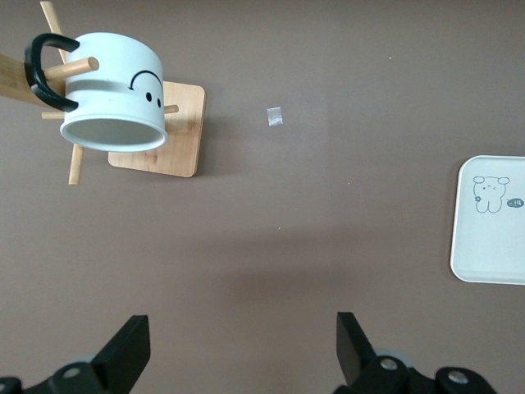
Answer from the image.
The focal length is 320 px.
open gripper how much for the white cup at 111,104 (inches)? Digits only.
4.1

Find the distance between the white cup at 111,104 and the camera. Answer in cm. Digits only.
27.1

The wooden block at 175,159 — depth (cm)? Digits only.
56.2

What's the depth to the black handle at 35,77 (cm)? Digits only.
24.3

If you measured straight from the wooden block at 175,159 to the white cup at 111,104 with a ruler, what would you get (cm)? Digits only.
29.2

